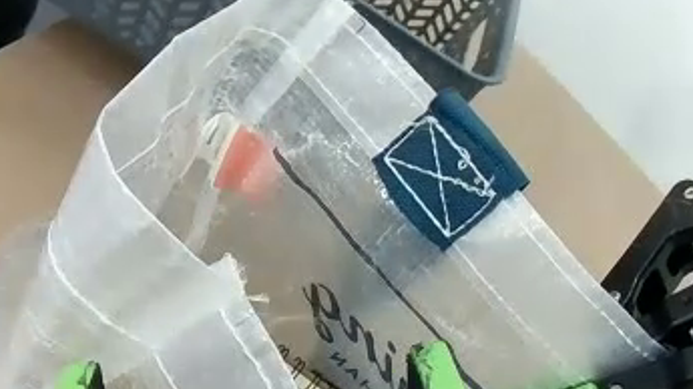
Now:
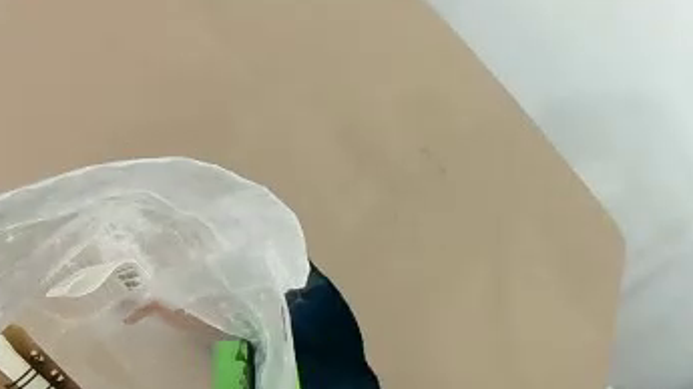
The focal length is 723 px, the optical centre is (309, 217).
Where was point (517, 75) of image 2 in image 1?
[586, 79]
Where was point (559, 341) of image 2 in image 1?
hidden
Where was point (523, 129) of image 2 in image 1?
[588, 133]
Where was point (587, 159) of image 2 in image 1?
[661, 159]
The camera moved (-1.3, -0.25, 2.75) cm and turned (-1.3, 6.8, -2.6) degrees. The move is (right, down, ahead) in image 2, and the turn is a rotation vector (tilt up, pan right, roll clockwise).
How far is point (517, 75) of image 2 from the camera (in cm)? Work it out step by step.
Same point in image 1: (586, 79)
Lens distortion: too large to triangulate
Depth ≈ 143.7 cm
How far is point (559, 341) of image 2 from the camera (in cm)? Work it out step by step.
Same point in image 1: hidden, so can't triangulate
Depth ≈ 63.2 cm
